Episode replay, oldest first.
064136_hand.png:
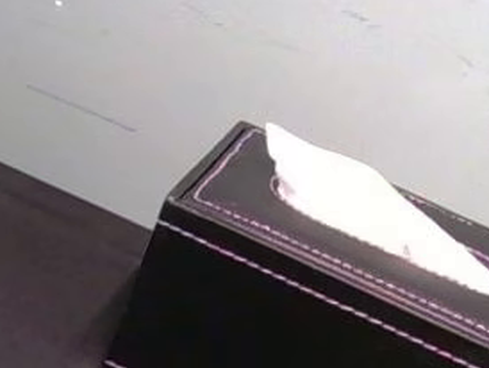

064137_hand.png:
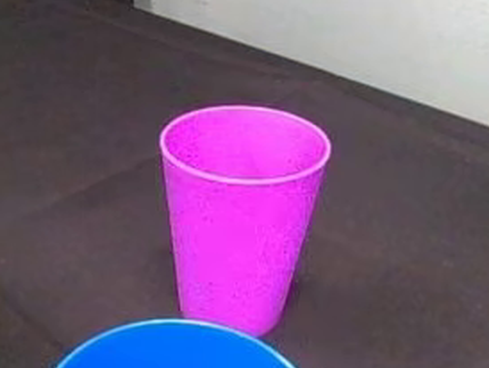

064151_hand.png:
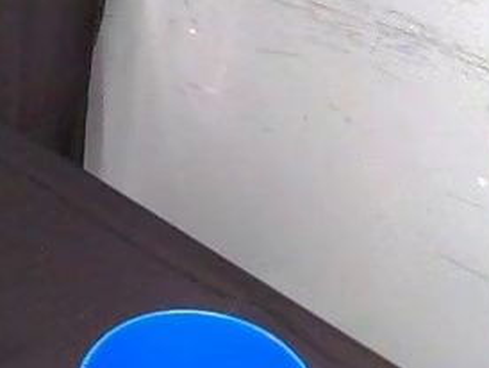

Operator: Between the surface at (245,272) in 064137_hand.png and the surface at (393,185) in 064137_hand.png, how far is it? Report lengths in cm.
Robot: 17.4
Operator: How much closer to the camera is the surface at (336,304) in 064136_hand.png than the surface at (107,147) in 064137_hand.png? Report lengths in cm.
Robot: 17.5
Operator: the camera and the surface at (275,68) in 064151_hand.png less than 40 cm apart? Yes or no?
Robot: No
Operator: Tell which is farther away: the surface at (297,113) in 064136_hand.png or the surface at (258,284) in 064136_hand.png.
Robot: surface at (297,113) in 064136_hand.png
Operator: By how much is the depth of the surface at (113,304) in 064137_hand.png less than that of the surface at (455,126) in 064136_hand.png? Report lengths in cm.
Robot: 32.4
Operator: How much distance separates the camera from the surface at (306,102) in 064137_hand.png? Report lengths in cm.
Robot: 51.2
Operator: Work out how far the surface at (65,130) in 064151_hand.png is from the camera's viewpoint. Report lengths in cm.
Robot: 91.1
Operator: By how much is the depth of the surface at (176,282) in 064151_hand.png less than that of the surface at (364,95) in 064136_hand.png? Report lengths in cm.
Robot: 10.5
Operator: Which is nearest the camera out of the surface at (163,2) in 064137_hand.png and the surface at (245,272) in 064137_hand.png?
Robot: surface at (245,272) in 064137_hand.png
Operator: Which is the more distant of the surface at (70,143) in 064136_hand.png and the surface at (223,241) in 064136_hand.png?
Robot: surface at (70,143) in 064136_hand.png
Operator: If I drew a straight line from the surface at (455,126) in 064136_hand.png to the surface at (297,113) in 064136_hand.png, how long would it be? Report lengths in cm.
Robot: 13.4
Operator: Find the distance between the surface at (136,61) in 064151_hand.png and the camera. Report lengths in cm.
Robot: 99.6
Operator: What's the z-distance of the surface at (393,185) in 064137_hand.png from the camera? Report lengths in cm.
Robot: 41.7
